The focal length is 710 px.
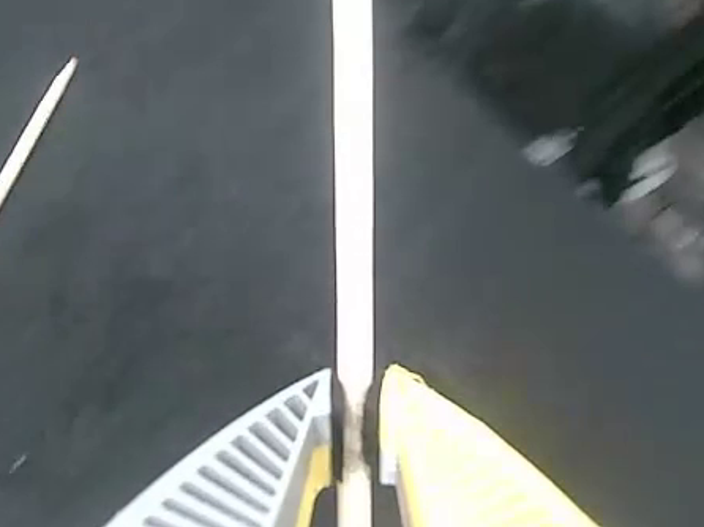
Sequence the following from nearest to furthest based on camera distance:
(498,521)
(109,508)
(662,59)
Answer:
1. (498,521)
2. (109,508)
3. (662,59)

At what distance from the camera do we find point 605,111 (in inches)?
30.62

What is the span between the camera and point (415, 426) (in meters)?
0.119

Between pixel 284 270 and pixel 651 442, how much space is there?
0.252 m

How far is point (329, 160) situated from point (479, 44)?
0.403 meters

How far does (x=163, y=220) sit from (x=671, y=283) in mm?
347

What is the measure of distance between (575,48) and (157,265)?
1.737ft

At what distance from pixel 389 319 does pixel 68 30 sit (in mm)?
255

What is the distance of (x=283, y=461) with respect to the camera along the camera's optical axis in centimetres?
10.5

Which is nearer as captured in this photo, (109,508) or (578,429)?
(109,508)

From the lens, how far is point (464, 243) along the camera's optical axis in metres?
0.458

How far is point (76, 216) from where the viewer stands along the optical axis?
39.3 centimetres

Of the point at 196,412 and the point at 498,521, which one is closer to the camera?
the point at 498,521

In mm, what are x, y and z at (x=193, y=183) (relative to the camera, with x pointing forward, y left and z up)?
(421, 91, 46)

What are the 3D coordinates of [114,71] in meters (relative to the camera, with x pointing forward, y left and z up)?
(0.436, 0.140, 0.113)

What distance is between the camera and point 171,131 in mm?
431

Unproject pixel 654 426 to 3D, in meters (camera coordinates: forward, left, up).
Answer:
(0.442, -0.192, -0.104)

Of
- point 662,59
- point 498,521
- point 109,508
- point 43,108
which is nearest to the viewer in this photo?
point 498,521

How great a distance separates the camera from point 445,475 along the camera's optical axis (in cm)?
10.5

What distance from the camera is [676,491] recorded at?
42.6cm

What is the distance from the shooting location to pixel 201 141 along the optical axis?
0.434m

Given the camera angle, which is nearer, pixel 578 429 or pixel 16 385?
pixel 16 385
